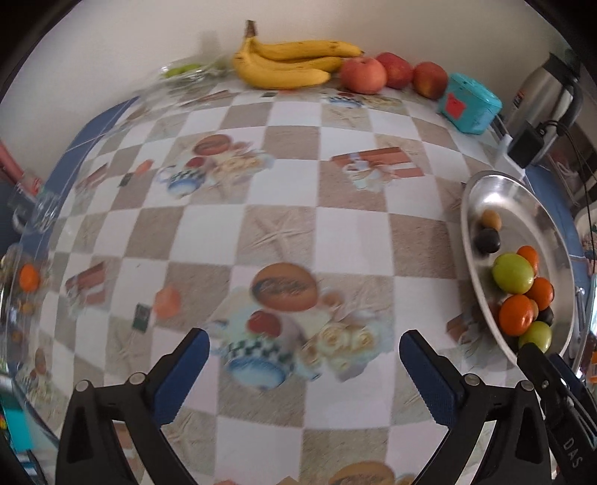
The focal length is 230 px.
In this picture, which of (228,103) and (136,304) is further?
(228,103)

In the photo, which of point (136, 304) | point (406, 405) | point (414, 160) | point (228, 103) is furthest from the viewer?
point (228, 103)

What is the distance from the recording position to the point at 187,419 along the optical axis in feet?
0.448

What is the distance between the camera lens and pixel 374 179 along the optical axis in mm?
215

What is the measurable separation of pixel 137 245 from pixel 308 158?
8.04 inches

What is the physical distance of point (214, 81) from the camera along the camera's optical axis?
32.4 centimetres

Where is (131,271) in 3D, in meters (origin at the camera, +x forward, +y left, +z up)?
(0.184, 0.172, -0.009)

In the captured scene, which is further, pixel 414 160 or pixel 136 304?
pixel 414 160

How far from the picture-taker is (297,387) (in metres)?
0.150

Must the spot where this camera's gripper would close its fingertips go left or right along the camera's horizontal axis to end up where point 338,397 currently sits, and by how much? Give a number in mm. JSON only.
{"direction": "right", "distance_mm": 27}

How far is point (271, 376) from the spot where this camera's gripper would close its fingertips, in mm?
58

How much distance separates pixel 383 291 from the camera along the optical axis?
175 mm

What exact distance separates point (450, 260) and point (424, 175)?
10.2 centimetres

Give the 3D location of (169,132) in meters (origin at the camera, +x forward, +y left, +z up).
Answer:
(0.259, 0.197, 0.194)

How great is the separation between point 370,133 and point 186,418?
35.3cm

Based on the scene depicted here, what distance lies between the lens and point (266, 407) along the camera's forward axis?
0.471 ft

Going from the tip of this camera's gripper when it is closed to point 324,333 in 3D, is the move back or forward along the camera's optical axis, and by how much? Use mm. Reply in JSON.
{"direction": "forward", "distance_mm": 33}

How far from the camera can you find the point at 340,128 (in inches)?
9.65

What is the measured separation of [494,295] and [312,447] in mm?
216

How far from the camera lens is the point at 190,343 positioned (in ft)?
0.286

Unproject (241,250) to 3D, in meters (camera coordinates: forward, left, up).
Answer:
(0.190, 0.052, 0.010)

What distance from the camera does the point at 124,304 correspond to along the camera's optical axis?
171mm

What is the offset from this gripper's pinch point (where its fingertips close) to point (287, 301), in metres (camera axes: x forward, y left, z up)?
(0.043, 0.011, 0.005)

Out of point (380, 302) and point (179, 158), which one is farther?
point (179, 158)

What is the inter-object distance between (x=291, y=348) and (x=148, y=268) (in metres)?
0.153

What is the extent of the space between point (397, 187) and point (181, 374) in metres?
0.234

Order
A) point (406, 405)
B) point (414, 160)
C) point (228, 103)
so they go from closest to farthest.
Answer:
point (406, 405) < point (414, 160) < point (228, 103)
